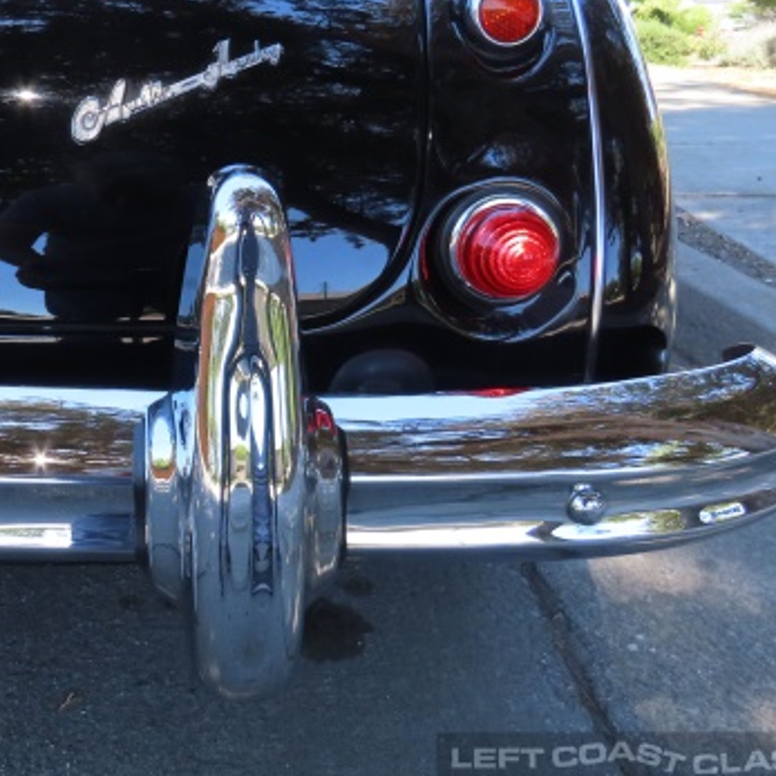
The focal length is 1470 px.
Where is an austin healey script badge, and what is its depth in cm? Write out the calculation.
Position in the image: (159, 92)
Opposite edges: (70, 126), (280, 45)
Span in the image = √((280 - 70)² + (126 - 45)²) = 225 px
Physical span ≈ 15.3 cm
Depth = focal length · physical span / span in the image = 1470 · 15.3 / 225 = 100.0 cm
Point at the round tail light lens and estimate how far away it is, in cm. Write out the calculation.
Position in the image: (506, 249)
Opposite edges: (452, 242), (560, 256)
Span in the image = √((560 - 452)² + (256 - 242)²) = 109 px
Physical span ≈ 7.2 cm
Depth = focal length · physical span / span in the image = 1470 · 7.2 / 109 = 97.1 cm
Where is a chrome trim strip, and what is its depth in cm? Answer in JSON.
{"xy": [593, 121], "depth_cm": 102.1}
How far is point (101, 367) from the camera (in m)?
1.006
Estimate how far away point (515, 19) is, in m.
1.028
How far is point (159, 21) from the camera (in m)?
1.032
